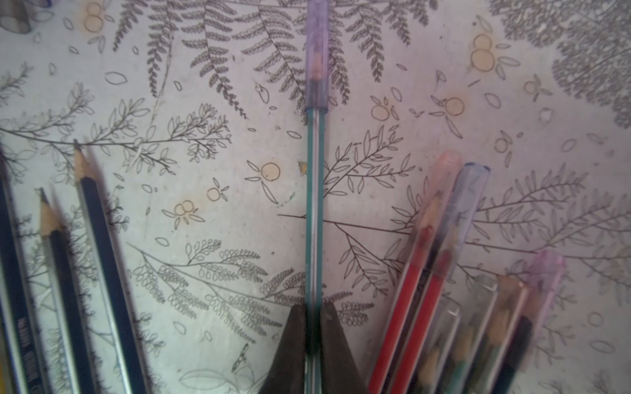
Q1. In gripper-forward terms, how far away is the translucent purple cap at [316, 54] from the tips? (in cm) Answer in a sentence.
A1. The remaining forward travel before the fingers are even with the translucent purple cap at [316, 54] is 5.3 centimetres.

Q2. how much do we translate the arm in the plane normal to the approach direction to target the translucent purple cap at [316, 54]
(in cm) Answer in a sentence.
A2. The gripper is lined up with the translucent purple cap at [316, 54] once it moves 0.1 centimetres right and 9.5 centimetres up.

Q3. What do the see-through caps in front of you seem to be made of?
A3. Clear, tinted plastic

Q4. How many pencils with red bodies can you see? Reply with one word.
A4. Two

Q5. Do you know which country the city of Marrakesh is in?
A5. Morocco

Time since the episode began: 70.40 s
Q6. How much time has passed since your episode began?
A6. 70.40 s

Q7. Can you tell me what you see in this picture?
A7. A long teal pencil with a cap is at the gripper's dark fingers, above a pale surface printed with leaves and berries, with dark blue pencils on the left and a group of capped pencils on the right.

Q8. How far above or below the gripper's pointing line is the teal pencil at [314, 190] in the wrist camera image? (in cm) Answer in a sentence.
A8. For the arm to point straight at the teal pencil at [314, 190], its up/down shift in the gripper's own frame is 4.5 centimetres up.

